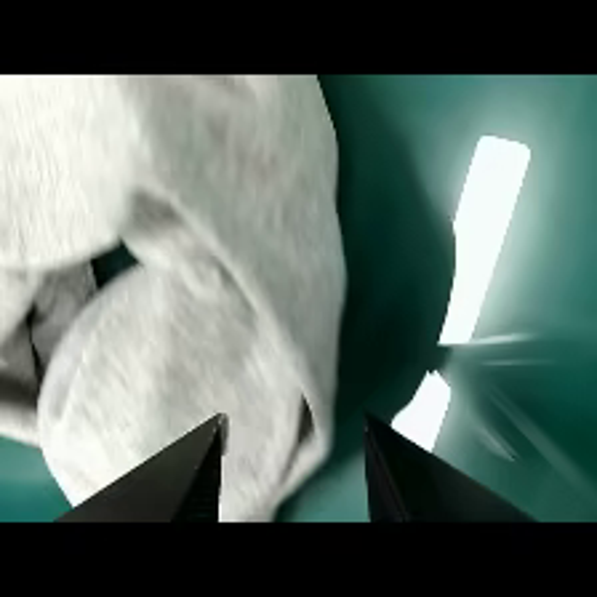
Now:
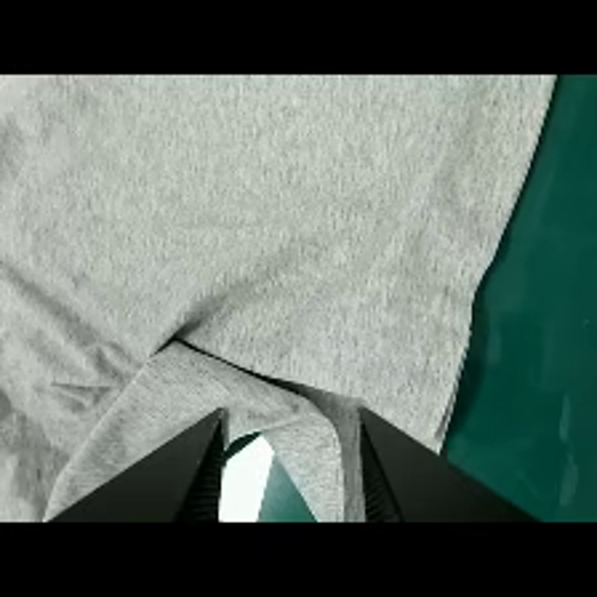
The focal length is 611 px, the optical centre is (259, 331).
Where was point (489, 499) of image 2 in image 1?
on the gripper
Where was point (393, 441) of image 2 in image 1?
on the gripper
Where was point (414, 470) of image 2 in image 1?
on the gripper
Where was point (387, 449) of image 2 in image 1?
on the gripper
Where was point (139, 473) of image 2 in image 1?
on the gripper
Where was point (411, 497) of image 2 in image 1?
on the gripper
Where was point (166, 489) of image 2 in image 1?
on the gripper
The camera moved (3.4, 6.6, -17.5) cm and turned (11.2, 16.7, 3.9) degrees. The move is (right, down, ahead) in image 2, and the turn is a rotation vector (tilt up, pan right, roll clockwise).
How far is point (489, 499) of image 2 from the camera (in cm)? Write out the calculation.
In image 1: it moves with the camera, so can't triangulate
Depth by eye: about 11.1 cm
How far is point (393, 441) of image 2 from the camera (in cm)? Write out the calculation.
In image 1: it moves with the camera, so can't triangulate
Depth by eye: about 14.1 cm
